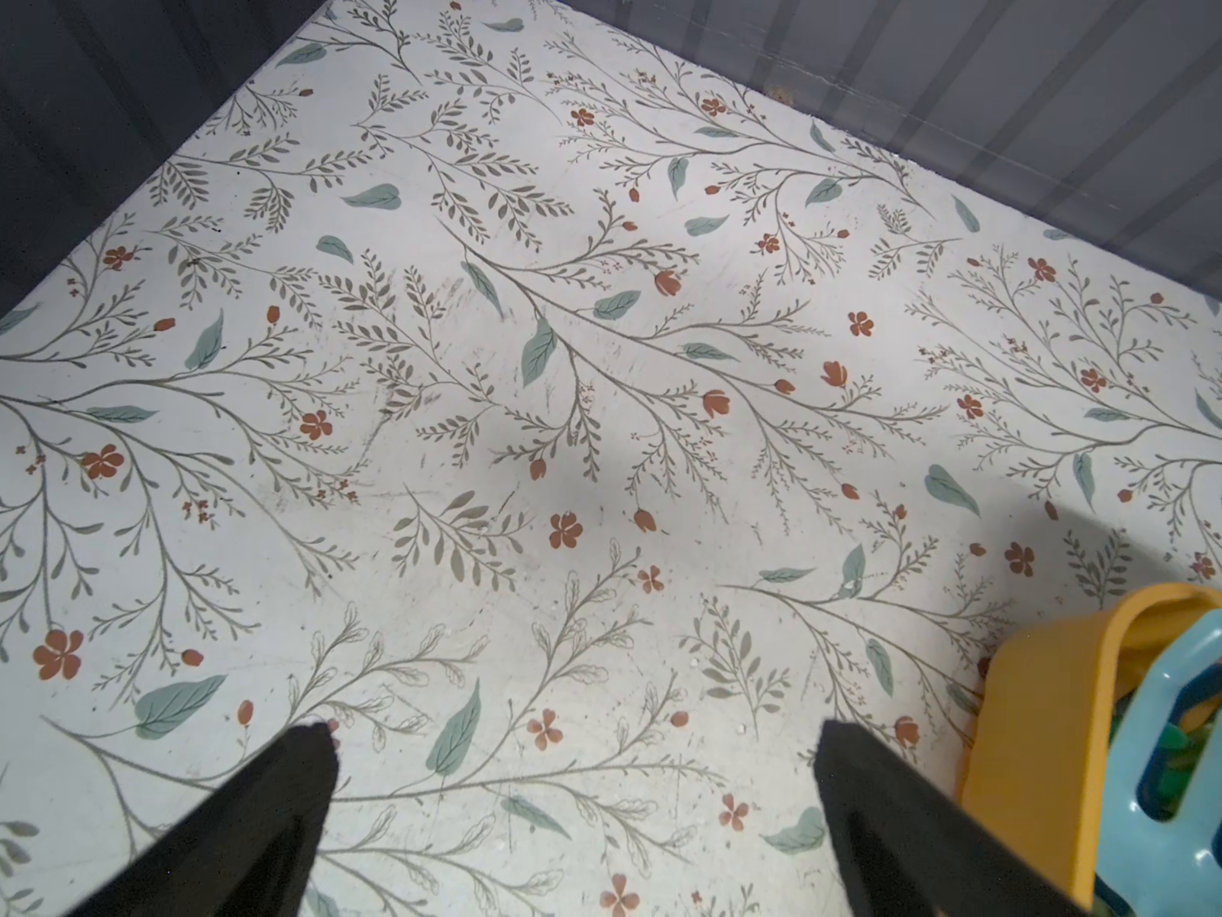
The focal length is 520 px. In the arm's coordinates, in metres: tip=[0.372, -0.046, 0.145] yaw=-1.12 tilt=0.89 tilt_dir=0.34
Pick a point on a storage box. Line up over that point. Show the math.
Storage box: pixel (1041, 715)
Where the gripper would land: (527, 720)
Gap right in the image ≈ 0.191 m
Gap up in the image ≈ 0.001 m
Image right, in the arm's axes = (cos(yaw), sin(yaw)) = (cos(-1.12), sin(-1.12)) = (0.436, -0.900)
Image up, in the arm's axes = (-sin(yaw), cos(yaw)) = (0.900, 0.436)
Move = gap right × image right + gap up × image up = 0.191 × (0.436, -0.900) + 0.001 × (0.900, 0.436) = (0.084, -0.171) m
Target = tip + move = (0.372, -0.046) + (0.084, -0.171) = (0.456, -0.217) m
Distance to move = √(0.084² + (-0.171)²) = 0.191 m
Lined up already (within 0.02 m)? 0.191 ≥ 0.02, so no
